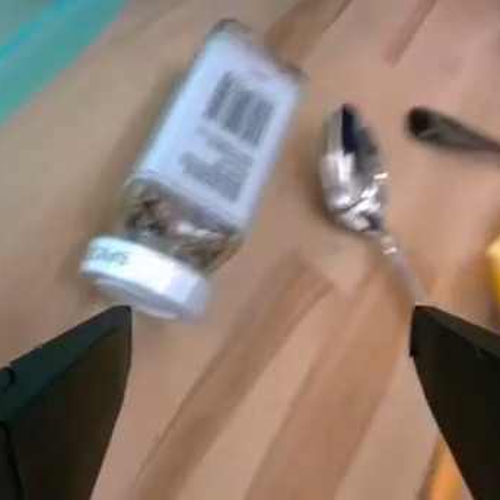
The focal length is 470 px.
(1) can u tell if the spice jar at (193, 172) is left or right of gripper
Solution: Left, no doubt.
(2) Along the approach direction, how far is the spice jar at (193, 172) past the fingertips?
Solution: Around 5.8cm forward.
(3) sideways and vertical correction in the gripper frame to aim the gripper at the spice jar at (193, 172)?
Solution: Move the gripper 2.3cm left and 2.4cm up.
